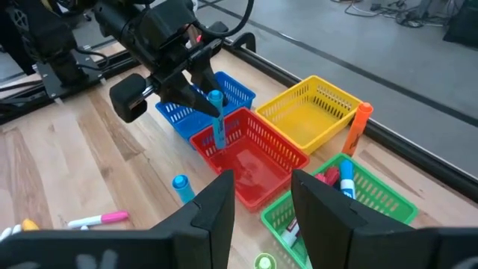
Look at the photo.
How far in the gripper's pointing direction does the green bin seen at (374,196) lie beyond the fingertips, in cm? 17.4 centimetres more.
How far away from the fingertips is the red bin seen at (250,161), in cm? Around 30.1 centimetres to the red bin seen at (250,161).
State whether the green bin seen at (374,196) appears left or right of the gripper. Right, that's it.
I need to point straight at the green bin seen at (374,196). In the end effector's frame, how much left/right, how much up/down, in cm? The alignment correction needed for the green bin seen at (374,196) in the gripper's frame is 16.7 centimetres to the right and 13.1 centimetres down.
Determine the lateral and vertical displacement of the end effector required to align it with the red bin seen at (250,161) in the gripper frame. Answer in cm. The sideways and vertical offset from the gripper's axis to the red bin seen at (250,161) is 0.7 centimetres to the right and 12.9 centimetres down.
